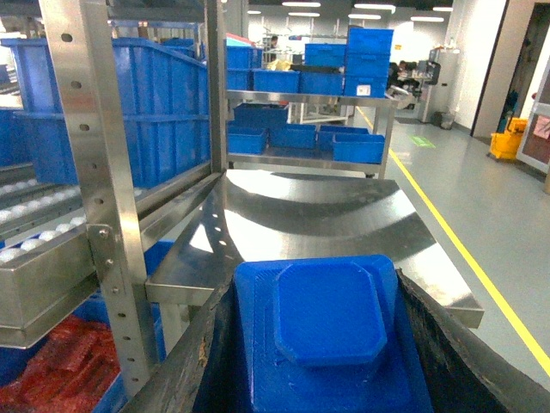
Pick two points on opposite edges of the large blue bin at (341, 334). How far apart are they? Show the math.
Real span ≈ 3.9 cm
Edges: (239, 334), (412, 334)
Apparent span = 412 − 239 = 173 px
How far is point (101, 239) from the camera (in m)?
0.49
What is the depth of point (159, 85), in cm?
83.0
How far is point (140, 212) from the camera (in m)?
0.66
